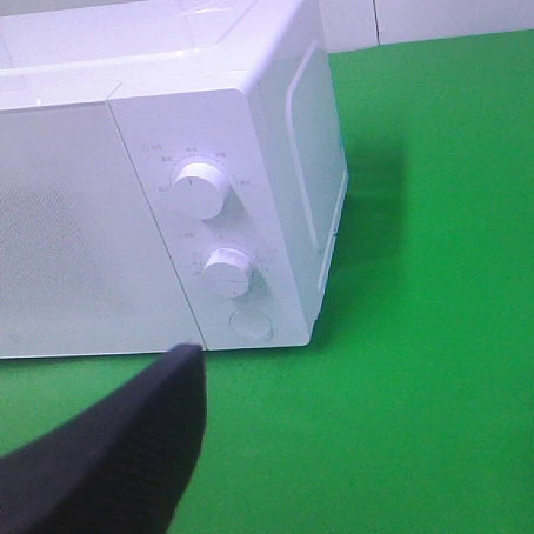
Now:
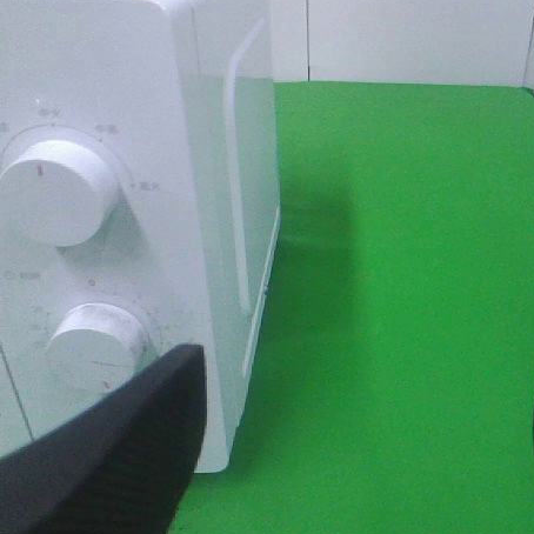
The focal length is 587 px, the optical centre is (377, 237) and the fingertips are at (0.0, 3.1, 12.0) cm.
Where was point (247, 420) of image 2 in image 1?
[323, 316]
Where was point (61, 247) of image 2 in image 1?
[204, 219]
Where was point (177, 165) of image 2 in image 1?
[257, 171]
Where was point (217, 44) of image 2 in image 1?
[276, 89]
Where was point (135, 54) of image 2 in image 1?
[230, 115]
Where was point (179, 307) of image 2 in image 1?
[269, 248]
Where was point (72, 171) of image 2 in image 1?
[206, 180]
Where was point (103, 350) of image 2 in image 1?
[231, 274]
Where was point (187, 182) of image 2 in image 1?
[263, 180]
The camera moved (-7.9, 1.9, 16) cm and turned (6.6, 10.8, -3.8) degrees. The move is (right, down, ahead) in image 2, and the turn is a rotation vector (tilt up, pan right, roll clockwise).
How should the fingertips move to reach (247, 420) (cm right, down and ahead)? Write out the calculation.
Match in image 1: (323, 316)
Lens distortion: small
Corrected for the turn = (323, 316) rotated by (-6.6, -10.8, 3.8) degrees = (198, 383)
Disparity in x = 198 - 247 = -49 px
Pixels from centre = 198 - 377 = -179 px
Depth = (focal length × move right - pixels from centre × move ahead) / disparity = (587 × (-7.9) - (-179) × 16) / (-49) = (-4637.3 - (-2864)) / (-49) = -1773.3 / (-49) = 36.2 cm
Right of the camera = (x - centre x) × depth / focal length = (247 - 377) × 36.2 / 587 = -8.0 cm
Down from the camera = (y - centre y) × depth / focal length = (420 - 237) × 36.2 / 587 = 11.3 cm
From the fingertips = (right, down, depth) - fingertips = (-8.0, 11.3, 36.2) - (0.0, 3.1, 12.0) = (-8.0, 8.2, 24.2) cm
Between the fingers? no
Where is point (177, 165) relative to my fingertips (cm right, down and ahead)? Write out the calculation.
Match in image 1: (257, 171)
Lens distortion: small
Corrected for the turn = (257, 171) rotated by (-6.6, -10.8, 3.8) degrees = (140, 225)
Disparity in y = 225 - 165 = 60 px
Pixels from centre = 225 - 237 = -12 px
Depth = (focal length × move down - pixels from centre × move ahead) / disparity = (587 × 1.9 - (-12) × 16) / 60 = (1115.3 - (-192)) / 60 = 1307.3 / 60 = 21.8 cm
Right of the camera = (x - centre x) × depth / focal length = (177 - 377) × 21.8 / 587 = -7.4 cm
Down from the camera = (y - centre y) × depth / focal length = (165 - 237) × 21.8 / 587 = -2.7 cm
From the fingertips = (right, down, depth) - fingertips = (-7.4, -2.7, 21.8) - (0.0, 3.1, 12.0) = (-7.4, -5.8, 9.8) cm
Between the fingers? no
